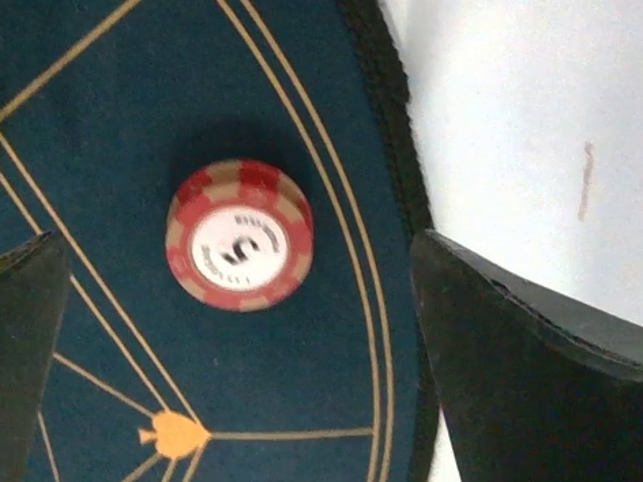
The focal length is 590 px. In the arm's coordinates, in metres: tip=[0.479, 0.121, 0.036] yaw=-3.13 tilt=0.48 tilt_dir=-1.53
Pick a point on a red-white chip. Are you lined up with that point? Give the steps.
Red-white chip: pixel (240, 222)
Where the gripper would land: (237, 226)
Error right in the picture ≈ 0.001 m
Error up in the picture ≈ 0.002 m
Picture right, in the arm's axes = (cos(yaw), sin(yaw)) = (cos(-3.13), sin(-3.13)) = (-1.000, -0.012)
Picture up, in the arm's axes = (-sin(yaw), cos(yaw)) = (0.012, -1.000)
Move = error right * picture right + error up * picture up = 0.001 * (-1.000, -0.012) + 0.002 * (0.012, -1.000) = (-0.001, -0.002) m
Target = tip + move = (0.479, 0.121) + (-0.001, -0.002) = (0.478, 0.119) m
Distance to move = sqrt((-0.001)^2 + (-0.002)^2) = 0.002 m
Lined up (within 0.02 m)? 0.002 < 0.02, so yes
